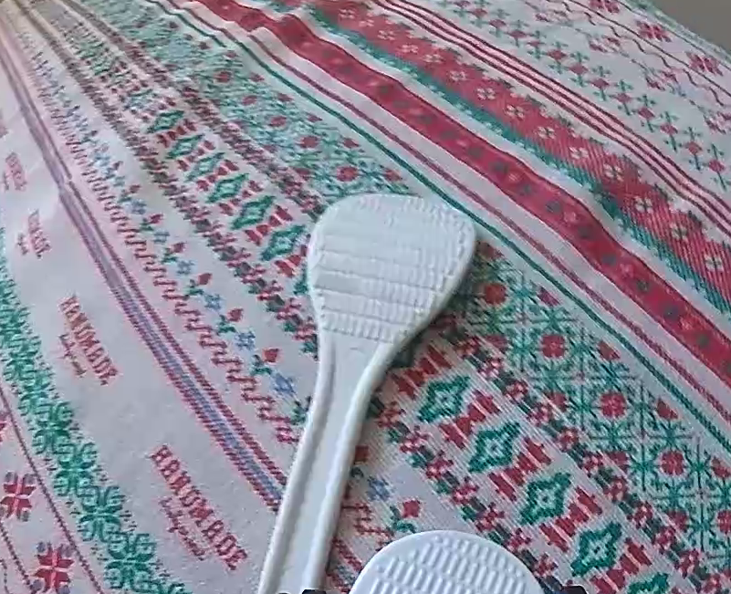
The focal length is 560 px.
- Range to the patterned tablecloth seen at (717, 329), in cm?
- roughly 14.3 centimeters
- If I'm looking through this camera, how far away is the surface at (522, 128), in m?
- roughly 0.192 meters
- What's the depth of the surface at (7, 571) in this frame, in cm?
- roughly 13.5 centimeters
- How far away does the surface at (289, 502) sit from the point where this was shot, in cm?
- roughly 13.1 centimeters
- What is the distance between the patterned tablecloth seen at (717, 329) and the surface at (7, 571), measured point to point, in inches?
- roughly 9.0 inches
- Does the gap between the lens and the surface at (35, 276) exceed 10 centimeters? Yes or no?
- yes
